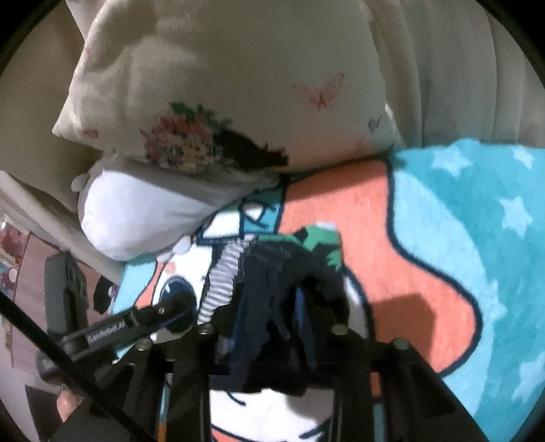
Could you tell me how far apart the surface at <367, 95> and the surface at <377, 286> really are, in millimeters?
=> 165 mm.
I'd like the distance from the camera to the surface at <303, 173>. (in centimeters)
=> 26.3 cm.
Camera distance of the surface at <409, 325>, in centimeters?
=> 13.3 cm.
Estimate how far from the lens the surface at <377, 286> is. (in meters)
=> 0.163 m.
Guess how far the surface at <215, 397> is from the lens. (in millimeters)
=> 179 mm.
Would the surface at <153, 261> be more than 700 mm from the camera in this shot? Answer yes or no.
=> No.
